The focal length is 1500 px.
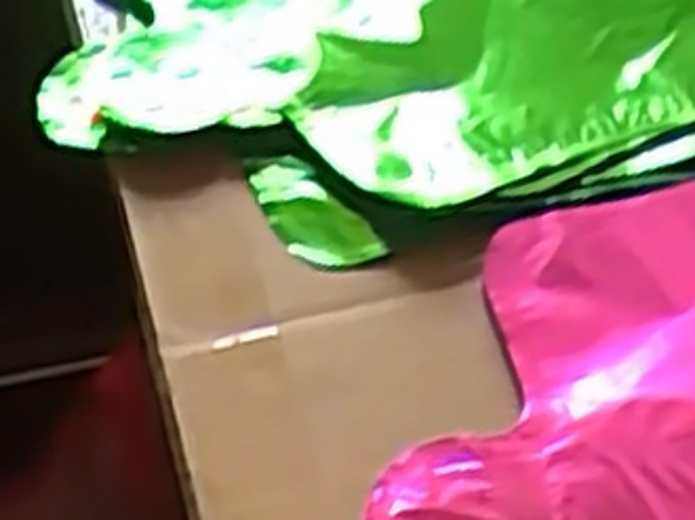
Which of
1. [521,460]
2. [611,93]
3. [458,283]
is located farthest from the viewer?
[611,93]

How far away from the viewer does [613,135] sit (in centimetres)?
39.7

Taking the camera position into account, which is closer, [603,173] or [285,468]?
[285,468]

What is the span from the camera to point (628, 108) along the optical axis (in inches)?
15.84

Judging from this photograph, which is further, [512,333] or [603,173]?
[603,173]

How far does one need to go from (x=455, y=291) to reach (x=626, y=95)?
0.081 m

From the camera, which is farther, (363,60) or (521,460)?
(363,60)

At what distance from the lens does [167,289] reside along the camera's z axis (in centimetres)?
36.3

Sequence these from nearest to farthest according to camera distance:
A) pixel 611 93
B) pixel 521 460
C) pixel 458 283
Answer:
1. pixel 521 460
2. pixel 458 283
3. pixel 611 93

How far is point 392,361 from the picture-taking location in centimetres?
35.3

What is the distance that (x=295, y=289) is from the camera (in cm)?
36.7

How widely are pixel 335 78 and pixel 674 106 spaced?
0.302 feet

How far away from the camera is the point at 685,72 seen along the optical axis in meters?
0.415

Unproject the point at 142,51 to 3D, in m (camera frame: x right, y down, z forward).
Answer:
(-0.057, -0.058, 0.423)

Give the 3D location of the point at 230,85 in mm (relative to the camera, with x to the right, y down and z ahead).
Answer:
(-32, -48, 413)

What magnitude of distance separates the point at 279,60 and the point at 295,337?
0.095 meters

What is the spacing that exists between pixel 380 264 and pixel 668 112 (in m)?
0.093

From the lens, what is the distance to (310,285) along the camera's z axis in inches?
14.49

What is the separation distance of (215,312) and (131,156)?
57 mm

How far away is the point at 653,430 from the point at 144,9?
0.199 m

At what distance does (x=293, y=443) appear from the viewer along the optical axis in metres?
0.339

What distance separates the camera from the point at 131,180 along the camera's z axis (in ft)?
1.273

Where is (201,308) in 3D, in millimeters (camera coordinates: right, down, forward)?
(-35, 11, 359)
